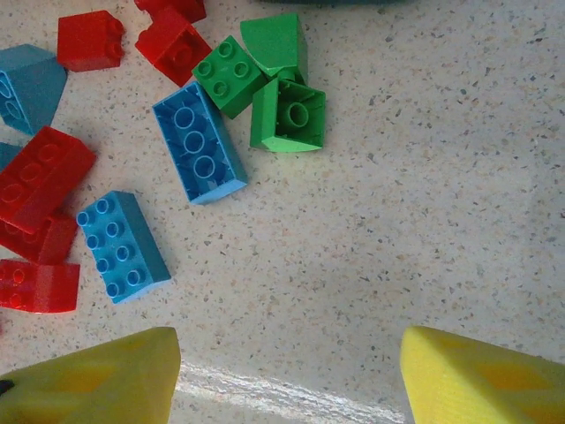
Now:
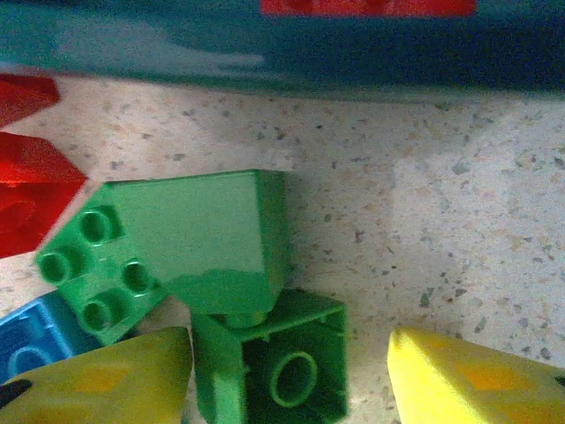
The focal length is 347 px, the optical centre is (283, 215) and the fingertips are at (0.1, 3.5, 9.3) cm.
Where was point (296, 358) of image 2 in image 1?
[298, 105]
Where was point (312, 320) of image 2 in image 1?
[308, 89]
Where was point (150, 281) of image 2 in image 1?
[246, 70]
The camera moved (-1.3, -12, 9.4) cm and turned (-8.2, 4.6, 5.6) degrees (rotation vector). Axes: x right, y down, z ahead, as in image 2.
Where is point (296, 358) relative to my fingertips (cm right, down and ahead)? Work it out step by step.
Match in image 1: (298, 105)
Lens distortion: small
With the camera's turn undone = (298, 105) rotated by (8.2, -4.6, -5.6) degrees = (256, 48)
Parallax in y = 48 - 358 = -310 px
Pixels from centre = 48 - 215 = -167 px
Depth = (focal length × move down - pixels from centre × move ahead) / parallax = (347 × (-12) - (-167) × 9.4) / (-310) = (-4164 - (-1569.8)) / (-310) = -2594.2 / (-310) = 8.4 cm
Right of the camera = (x - centre x) × depth / focal length = (296 - 283) × 8.4 / 347 = 0.3 cm
Down from the camera = (y - centre y) × depth / focal length = (358 - 215) × 8.4 / 347 = 3.5 cm
From the fingertips = (right, down, depth) - fingertips = (0.3, 3.5, 8.4) - (0.1, 3.5, 9.3) = (0.2, 0.0, -0.9) cm
Between the fingers? yes
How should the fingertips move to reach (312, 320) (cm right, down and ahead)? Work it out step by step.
Match in image 1: (308, 89)
Lens distortion: small
With the camera's turn undone = (308, 89) rotated by (8.2, -4.6, -5.6) degrees = (265, 29)
Parallax in y = 29 - 320 = -291 px
Pixels from centre = 29 - 215 = -186 px
Depth = (focal length × move down - pixels from centre × move ahead) / parallax = (347 × (-12) - (-186) × 9.4) / (-291) = (-4164 - (-1748.4)) / (-291) = -2415.6 / (-291) = 8.3 cm
Right of the camera = (x - centre x) × depth / focal length = (312 - 283) × 8.3 / 347 = 0.7 cm
Down from the camera = (y - centre y) × depth / focal length = (320 - 215) × 8.3 / 347 = 2.5 cm
From the fingertips = (right, down, depth) - fingertips = (0.7, 2.5, 8.3) - (0.1, 3.5, 9.3) = (0.6, -1.0, -1.0) cm
Between the fingers? maybe
